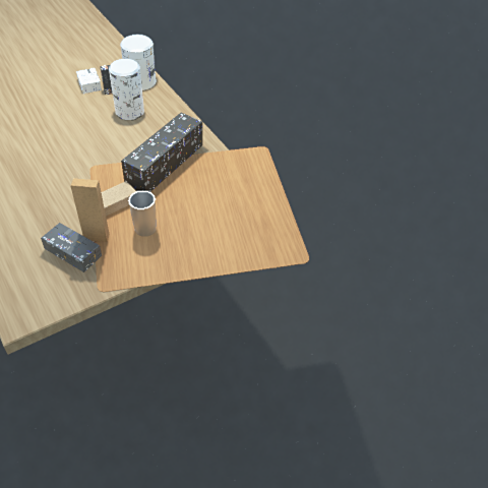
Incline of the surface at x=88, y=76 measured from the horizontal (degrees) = 0
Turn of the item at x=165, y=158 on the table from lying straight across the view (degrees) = 57
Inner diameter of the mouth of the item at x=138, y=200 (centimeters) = 4.4
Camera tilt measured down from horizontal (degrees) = 48
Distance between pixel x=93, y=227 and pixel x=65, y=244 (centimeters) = 5.7
